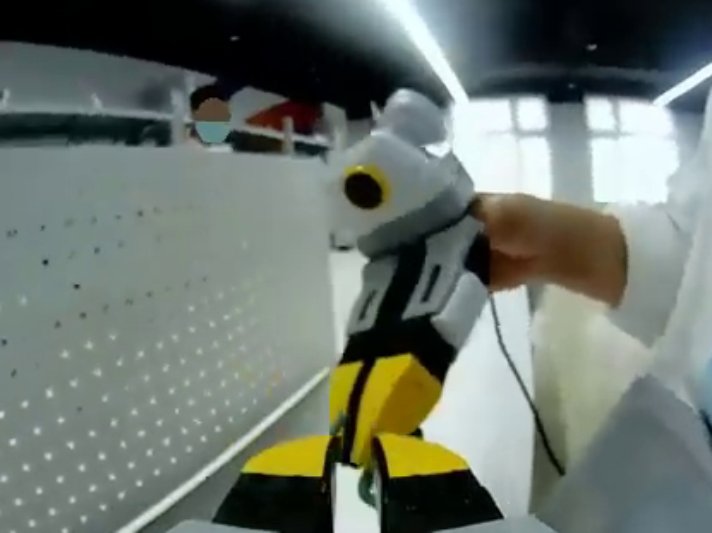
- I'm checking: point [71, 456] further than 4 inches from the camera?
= yes
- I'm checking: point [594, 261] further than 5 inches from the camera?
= yes
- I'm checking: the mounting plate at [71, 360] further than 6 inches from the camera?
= yes
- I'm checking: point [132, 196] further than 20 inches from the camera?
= no
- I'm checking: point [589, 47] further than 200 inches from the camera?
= no
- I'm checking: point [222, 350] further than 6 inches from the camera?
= yes
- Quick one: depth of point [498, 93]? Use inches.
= 180.0
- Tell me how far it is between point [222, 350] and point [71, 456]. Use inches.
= 8.7
